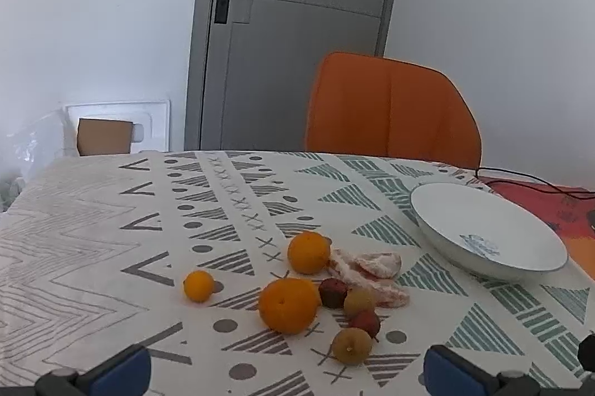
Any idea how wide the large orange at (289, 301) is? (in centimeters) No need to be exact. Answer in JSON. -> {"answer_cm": 4}
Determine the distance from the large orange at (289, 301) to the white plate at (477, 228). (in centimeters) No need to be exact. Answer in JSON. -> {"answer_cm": 32}
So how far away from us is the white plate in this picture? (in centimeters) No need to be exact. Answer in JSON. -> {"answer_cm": 49}
